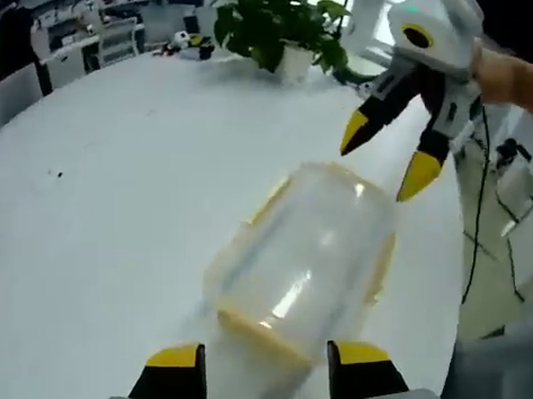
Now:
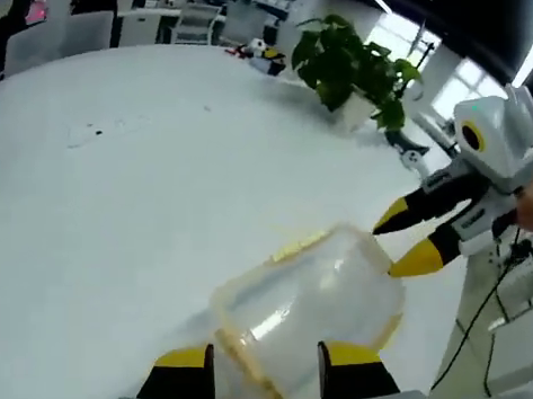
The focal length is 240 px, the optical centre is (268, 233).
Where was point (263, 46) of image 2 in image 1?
[187, 36]
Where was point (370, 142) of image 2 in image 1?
[321, 88]
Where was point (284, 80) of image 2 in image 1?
[219, 60]
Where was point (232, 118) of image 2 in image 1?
[178, 112]
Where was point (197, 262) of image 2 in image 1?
[185, 251]
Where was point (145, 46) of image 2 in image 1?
[77, 80]
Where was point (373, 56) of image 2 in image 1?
[294, 7]
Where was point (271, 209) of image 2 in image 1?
[240, 179]
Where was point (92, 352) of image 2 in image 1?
[119, 372]
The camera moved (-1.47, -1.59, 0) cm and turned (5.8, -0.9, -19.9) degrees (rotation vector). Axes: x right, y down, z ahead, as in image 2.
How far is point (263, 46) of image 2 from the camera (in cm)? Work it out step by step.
Match in image 1: (187, 36)
Lens distortion: too large to triangulate
Depth ≈ 73.5 cm
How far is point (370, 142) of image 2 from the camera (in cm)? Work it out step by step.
Match in image 1: (321, 88)
Lens distortion: too large to triangulate
Depth ≈ 61.9 cm
